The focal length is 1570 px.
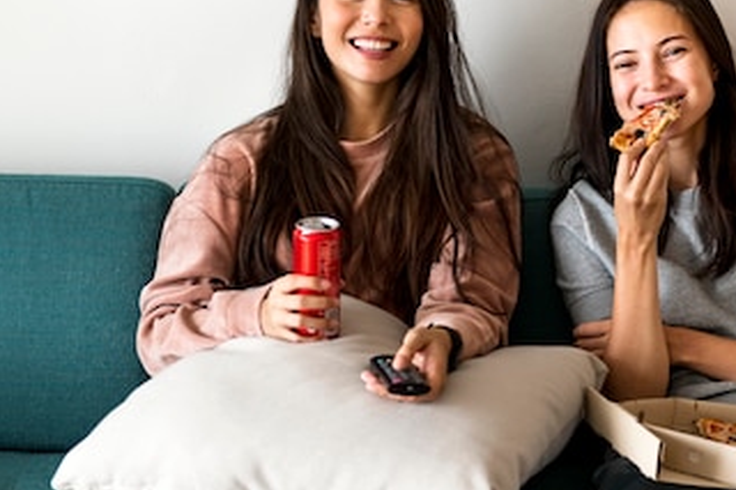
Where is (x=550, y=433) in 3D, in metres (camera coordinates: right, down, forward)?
(0.23, 0.24, 2.00)

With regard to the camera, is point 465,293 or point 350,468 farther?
point 465,293

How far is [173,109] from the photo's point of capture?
2.70 m

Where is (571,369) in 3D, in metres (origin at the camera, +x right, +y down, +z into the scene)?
(0.27, 0.17, 2.10)

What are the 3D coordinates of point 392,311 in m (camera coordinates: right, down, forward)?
(0.04, 0.10, 2.34)

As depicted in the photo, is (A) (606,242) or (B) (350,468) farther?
(A) (606,242)

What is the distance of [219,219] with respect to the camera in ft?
7.57

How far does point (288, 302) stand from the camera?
2.06 m

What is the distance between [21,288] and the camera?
8.01 ft

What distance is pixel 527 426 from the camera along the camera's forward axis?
1.96 metres

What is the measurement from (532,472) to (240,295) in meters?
0.49

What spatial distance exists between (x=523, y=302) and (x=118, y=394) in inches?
25.3

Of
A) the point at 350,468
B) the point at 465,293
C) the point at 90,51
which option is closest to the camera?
the point at 350,468

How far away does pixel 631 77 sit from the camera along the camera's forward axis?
7.59 ft

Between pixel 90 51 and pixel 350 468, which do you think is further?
pixel 90 51

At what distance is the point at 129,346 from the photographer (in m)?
2.43

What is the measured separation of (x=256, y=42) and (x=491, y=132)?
475mm

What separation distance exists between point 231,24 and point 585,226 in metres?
0.73

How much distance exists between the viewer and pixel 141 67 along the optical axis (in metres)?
2.69

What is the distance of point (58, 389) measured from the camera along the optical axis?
2435 mm

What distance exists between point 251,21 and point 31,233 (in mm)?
521

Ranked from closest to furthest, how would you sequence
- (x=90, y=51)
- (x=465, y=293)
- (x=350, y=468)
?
(x=350, y=468)
(x=465, y=293)
(x=90, y=51)

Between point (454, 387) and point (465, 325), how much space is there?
0.59 feet
